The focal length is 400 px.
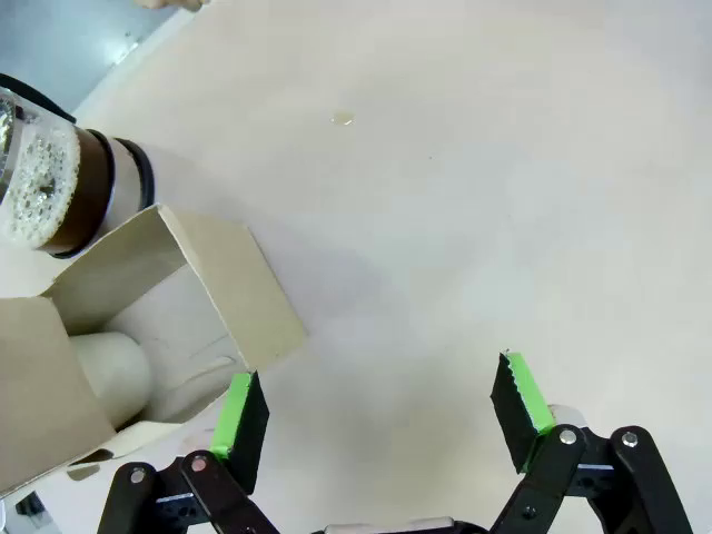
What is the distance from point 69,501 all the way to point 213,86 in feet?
1.320

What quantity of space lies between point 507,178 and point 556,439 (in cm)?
18.1

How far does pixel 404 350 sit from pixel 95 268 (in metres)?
0.185

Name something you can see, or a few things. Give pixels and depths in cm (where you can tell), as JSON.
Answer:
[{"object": "dark brown drink", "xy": [91, 184], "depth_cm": 21.5}, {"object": "glass jug", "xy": [61, 190]}, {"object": "brown cardboard carrier", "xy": [211, 294], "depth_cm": 16.1}]

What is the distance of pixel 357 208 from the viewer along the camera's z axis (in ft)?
0.802

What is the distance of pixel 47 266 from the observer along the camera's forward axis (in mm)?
285

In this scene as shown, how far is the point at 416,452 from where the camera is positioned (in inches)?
9.12

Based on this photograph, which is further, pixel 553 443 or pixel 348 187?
pixel 348 187

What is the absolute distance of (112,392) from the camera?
213 millimetres

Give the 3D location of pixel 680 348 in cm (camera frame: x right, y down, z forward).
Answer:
(21.9, 5.1, 20.6)

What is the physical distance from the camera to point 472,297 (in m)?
0.231

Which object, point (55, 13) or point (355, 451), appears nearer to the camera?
point (355, 451)

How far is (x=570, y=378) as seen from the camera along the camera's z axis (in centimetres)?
21.9

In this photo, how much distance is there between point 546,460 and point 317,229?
19.5 cm

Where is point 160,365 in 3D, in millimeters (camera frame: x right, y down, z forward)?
(-140, 66, 261)

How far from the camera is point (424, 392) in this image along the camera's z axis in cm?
23.3

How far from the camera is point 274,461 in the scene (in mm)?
246

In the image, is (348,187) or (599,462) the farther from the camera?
(348,187)
